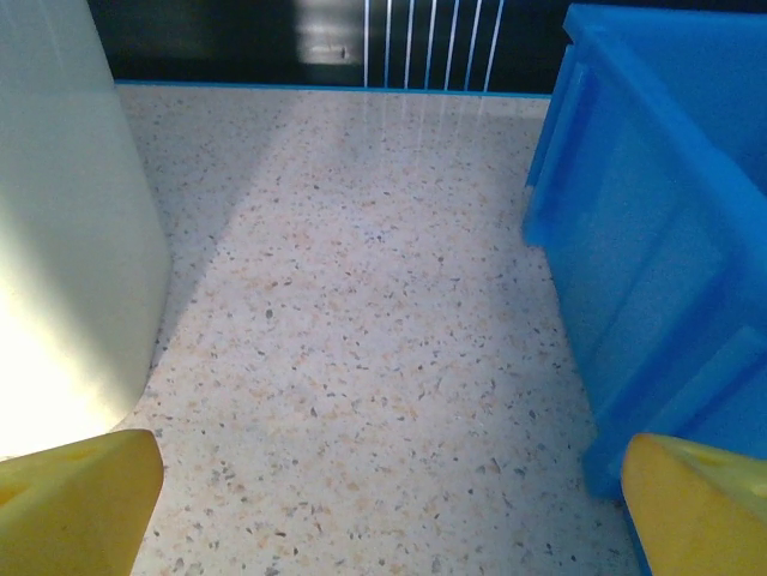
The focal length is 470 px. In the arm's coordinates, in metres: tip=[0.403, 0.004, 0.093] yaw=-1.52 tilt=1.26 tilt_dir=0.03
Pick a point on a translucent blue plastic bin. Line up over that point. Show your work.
Translucent blue plastic bin: pixel (648, 209)
Where the gripper would land: (374, 571)
Gap right in the image: about 0.082 m
Gap up in the image: about 0.080 m
Image right, in the arm's axes = (cos(yaw), sin(yaw)) = (cos(-1.52), sin(-1.52)) = (0.051, -0.999)
Image up, in the arm's axes = (-sin(yaw), cos(yaw)) = (0.999, 0.051)
Move = gap right * image right + gap up * image up = 0.082 * (0.051, -0.999) + 0.080 * (0.999, 0.051) = (0.084, -0.078) m
Goal = tip + move = (0.403, 0.004) + (0.084, -0.078) = (0.487, -0.074) m
Distance to move = sqrt(0.084^2 + (-0.078)^2) = 0.115 m
Lined up before moving (within 0.02 m)? 0.115 >= 0.02, so no
